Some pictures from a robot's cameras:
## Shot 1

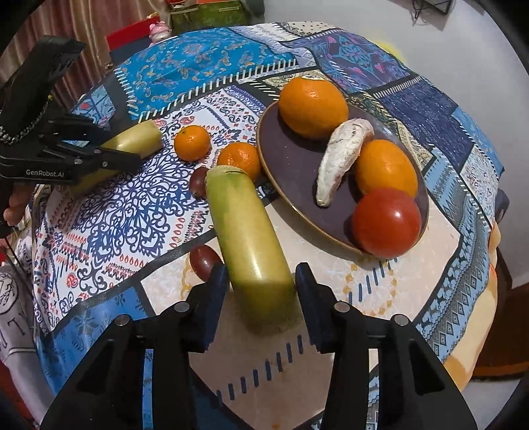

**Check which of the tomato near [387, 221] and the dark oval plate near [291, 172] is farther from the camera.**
the dark oval plate

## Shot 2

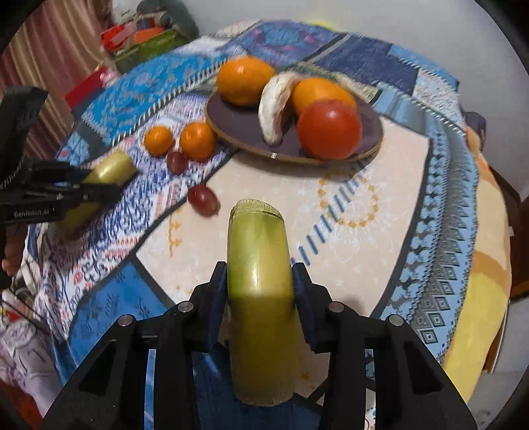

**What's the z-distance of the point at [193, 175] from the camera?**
176 mm

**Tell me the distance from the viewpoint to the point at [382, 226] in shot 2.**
138 mm

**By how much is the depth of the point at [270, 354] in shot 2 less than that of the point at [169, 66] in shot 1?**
140 mm

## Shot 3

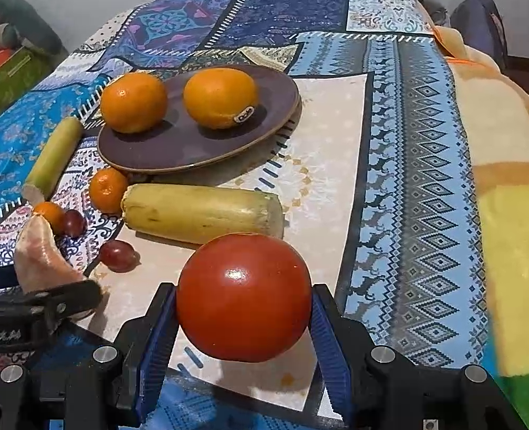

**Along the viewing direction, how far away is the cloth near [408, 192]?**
203 mm

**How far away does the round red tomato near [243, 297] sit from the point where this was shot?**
99 mm

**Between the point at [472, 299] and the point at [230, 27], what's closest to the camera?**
the point at [472, 299]

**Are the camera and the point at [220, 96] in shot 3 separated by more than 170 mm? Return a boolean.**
true

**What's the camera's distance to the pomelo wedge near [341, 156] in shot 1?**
131 mm

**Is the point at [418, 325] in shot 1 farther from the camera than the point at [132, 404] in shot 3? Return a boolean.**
true

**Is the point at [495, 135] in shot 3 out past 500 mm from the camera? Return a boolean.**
false

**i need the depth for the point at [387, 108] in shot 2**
215 mm

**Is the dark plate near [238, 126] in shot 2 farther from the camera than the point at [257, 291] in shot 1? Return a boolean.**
true

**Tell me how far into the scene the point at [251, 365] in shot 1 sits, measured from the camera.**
110 mm

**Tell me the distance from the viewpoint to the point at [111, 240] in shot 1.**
132 mm

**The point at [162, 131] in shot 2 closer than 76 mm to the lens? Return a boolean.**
false

